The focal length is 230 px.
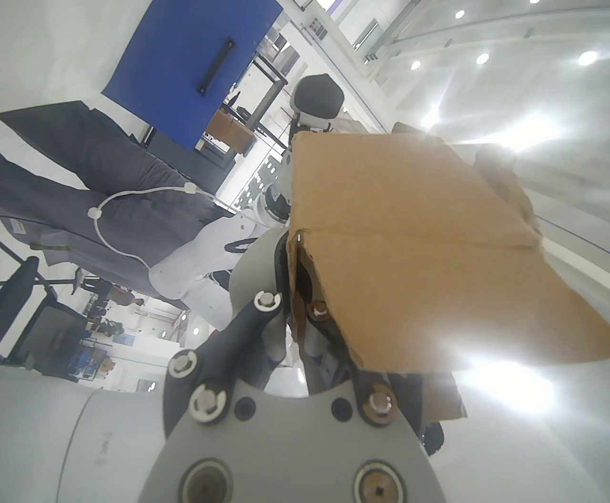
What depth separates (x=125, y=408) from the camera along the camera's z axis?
0.314 m

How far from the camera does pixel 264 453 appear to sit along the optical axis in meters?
0.055

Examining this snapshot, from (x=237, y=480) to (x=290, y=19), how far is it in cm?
732.7

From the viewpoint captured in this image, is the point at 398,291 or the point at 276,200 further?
the point at 276,200

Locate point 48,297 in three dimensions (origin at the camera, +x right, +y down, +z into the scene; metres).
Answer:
(-1.543, 0.288, 1.316)

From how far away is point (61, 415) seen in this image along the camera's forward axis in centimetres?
26.3

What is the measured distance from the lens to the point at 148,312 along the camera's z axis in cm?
600.2

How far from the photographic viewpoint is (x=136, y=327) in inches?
224.64

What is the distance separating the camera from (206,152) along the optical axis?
1.711m

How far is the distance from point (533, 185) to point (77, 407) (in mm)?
6517

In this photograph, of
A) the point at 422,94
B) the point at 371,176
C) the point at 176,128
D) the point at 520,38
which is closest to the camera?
the point at 371,176

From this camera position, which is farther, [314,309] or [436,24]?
[436,24]

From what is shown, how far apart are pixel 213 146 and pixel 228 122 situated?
44.09 inches

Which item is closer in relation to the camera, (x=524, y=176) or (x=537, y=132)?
(x=537, y=132)

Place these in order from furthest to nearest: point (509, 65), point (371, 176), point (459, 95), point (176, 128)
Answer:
point (459, 95)
point (509, 65)
point (176, 128)
point (371, 176)

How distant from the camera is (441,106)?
17.329 ft

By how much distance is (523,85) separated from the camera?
3.637 metres

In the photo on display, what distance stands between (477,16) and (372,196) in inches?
274.19

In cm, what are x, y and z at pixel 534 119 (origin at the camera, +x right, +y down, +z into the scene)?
(429.3, -237.9, 370.4)

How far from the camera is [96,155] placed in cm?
65.9

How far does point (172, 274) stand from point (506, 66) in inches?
248.94

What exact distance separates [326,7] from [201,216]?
7.147 m

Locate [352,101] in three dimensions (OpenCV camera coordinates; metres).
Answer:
(1.523, -4.078, 6.080)
